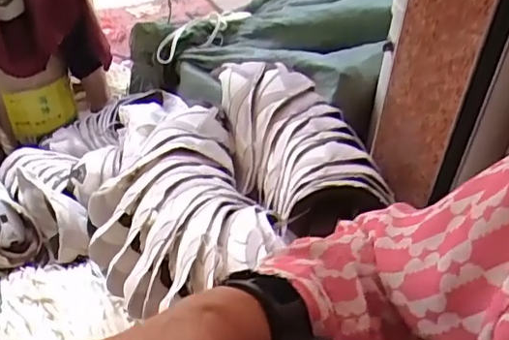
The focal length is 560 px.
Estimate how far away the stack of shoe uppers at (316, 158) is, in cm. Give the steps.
Endpoints: (227, 63), (327, 234)
Real size ≈ 32.2 cm
Apparent size = sqrt((327 - 227)^2 + (234 - 63)^2) = 198 px
Distance = focal length * real size / apparent size = 560 * 32.2 / 198 = 91.1 cm
